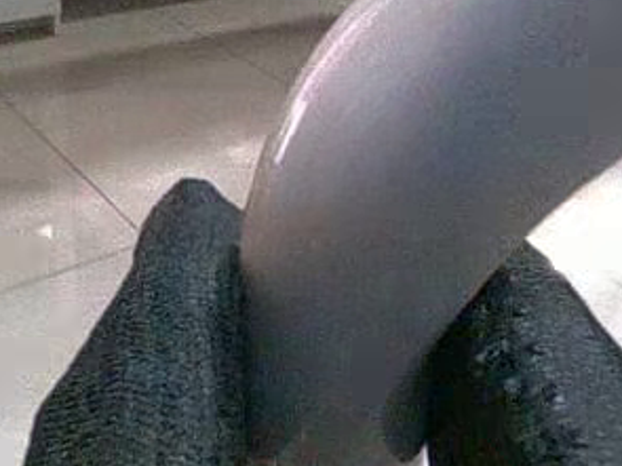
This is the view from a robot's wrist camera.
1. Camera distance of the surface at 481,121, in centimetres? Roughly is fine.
6 centimetres
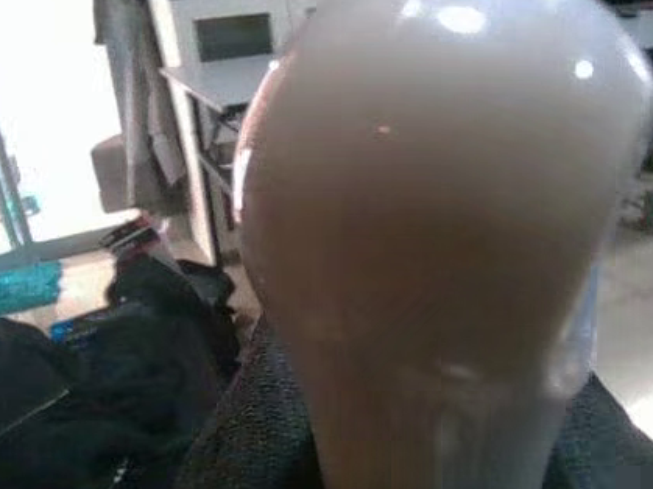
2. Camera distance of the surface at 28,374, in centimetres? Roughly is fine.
98 centimetres
